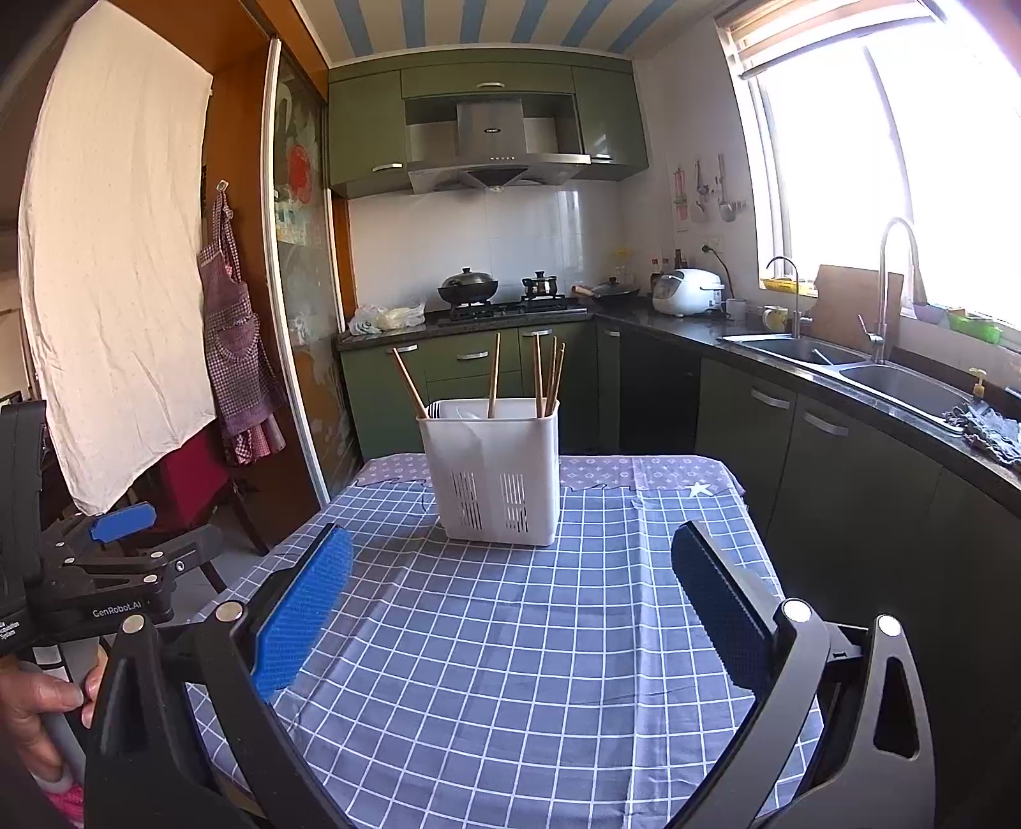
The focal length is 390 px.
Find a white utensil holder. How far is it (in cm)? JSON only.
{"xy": [494, 473], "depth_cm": 40.4}
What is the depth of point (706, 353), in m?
1.031
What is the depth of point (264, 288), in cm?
110.9
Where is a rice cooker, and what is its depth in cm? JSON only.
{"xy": [686, 292], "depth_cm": 149.9}
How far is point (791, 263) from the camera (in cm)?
108.9
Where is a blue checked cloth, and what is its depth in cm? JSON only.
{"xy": [476, 683], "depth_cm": 26.6}
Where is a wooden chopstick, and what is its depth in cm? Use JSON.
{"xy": [423, 412], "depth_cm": 40.3}
